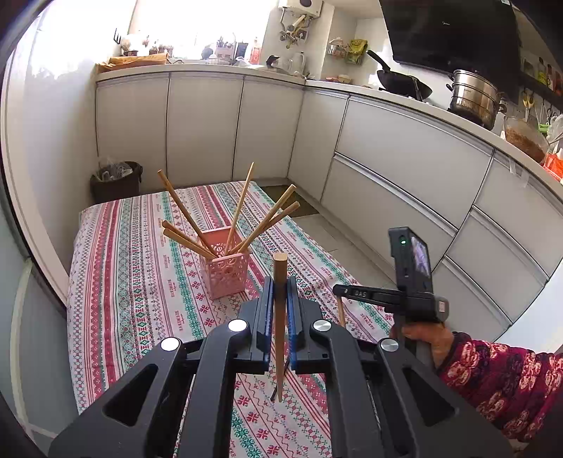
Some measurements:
How far back from the lens is the pink basket near column 225, row 271? Tell me briefly.
Answer: 332 mm, roughly.
What distance is the striped tablecloth near column 140, row 281 from the camera at? Tell me briefly.
Answer: It's roughly 344 mm from the lens.
